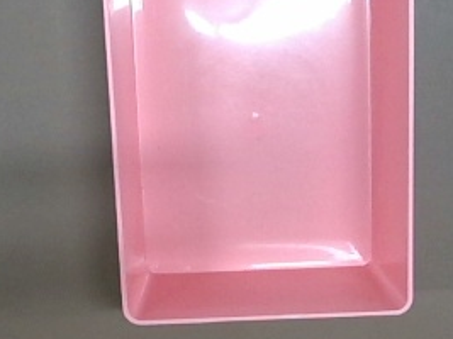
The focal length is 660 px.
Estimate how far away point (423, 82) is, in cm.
61.5
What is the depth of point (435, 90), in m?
0.617
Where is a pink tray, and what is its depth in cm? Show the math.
Location: (391, 112)
Opposite edges: (110, 127), (412, 114)
Size in the image = √((412 - 110)² + (127 - 114)²) = 302 px
Physical size ≈ 24.8 cm
Distance = focal length · physical size / size in the image = 660 · 24.8 / 302 = 54.2 cm
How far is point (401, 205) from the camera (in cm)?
56.0
